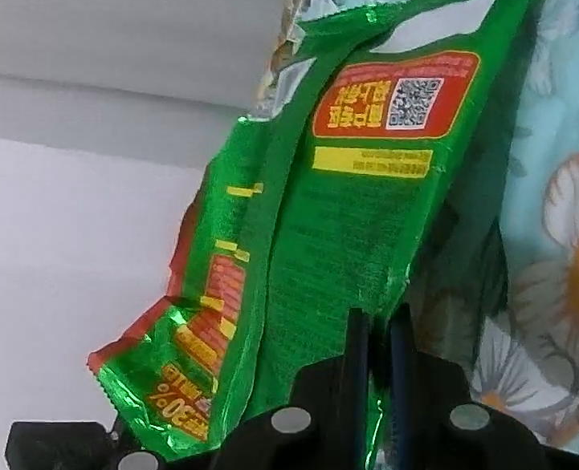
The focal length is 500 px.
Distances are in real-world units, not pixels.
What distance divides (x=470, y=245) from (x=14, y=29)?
1389 millimetres

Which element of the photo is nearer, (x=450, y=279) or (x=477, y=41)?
(x=477, y=41)

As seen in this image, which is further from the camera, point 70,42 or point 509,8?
point 70,42

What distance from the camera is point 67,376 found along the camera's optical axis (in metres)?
1.507

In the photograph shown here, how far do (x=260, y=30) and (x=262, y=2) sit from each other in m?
0.079

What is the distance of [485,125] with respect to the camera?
145 mm

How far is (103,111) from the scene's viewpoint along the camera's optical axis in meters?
1.308

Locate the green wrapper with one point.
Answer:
[372,164]

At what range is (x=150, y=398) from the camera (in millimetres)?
237

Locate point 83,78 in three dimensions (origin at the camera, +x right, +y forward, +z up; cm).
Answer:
(-59.8, 127.5, 42.6)

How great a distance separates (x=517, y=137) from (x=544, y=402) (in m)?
0.074

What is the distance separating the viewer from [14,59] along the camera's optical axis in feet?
3.914

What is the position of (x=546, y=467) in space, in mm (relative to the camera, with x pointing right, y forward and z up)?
(37, 63, -37)

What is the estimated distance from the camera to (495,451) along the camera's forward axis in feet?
0.224

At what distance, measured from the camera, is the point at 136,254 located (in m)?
1.540

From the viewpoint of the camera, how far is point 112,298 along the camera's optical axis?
1679 millimetres

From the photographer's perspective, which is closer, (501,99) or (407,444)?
(407,444)

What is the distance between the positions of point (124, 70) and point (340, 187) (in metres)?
1.291
